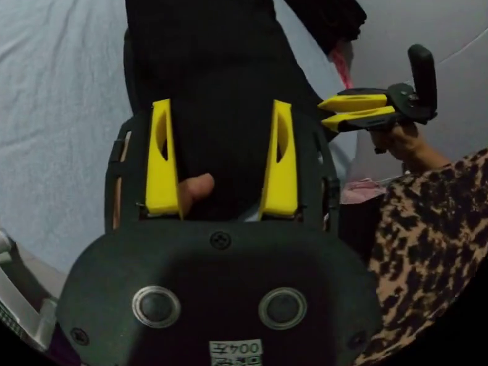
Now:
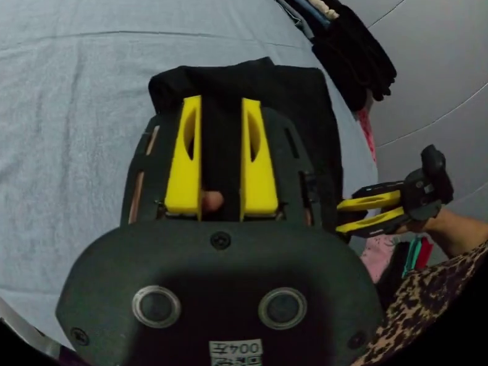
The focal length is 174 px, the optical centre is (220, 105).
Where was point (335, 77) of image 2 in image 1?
[306, 21]
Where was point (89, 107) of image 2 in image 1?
[87, 8]
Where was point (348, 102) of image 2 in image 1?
[321, 44]
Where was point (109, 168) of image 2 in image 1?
[94, 39]
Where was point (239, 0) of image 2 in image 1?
out of view
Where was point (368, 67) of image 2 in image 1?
[336, 10]
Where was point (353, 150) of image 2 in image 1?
[325, 82]
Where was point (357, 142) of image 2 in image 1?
[331, 79]
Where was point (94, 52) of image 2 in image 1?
out of view
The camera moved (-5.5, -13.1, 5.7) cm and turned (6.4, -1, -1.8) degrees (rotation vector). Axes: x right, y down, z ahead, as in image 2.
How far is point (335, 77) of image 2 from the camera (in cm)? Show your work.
In image 1: (306, 21)
Lens distortion: too large to triangulate
Estimated depth: about 49.2 cm
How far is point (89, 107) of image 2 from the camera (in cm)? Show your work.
In image 1: (87, 8)
Lens distortion: too large to triangulate
Estimated depth: about 15.2 cm
